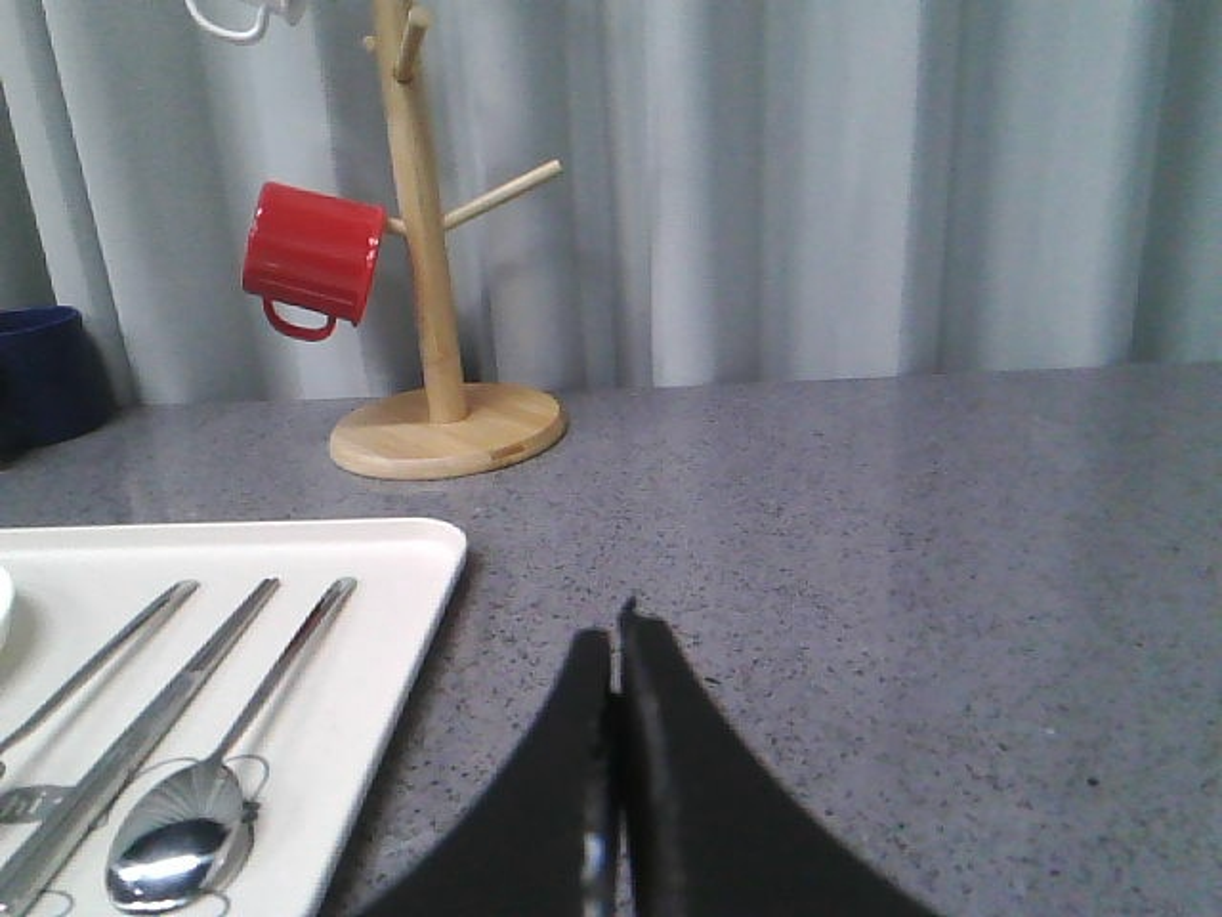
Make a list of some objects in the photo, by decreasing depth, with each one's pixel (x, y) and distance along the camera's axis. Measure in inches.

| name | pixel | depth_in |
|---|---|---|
| dark blue bowl | [54, 384] | 24.8 |
| wooden mug tree | [451, 426] | 23.2 |
| red mug | [316, 251] | 20.3 |
| silver spoon | [174, 597] | 16.8 |
| white tray | [323, 736] | 13.1 |
| silver knife | [46, 851] | 11.2 |
| silver spoon | [188, 837] | 11.1 |

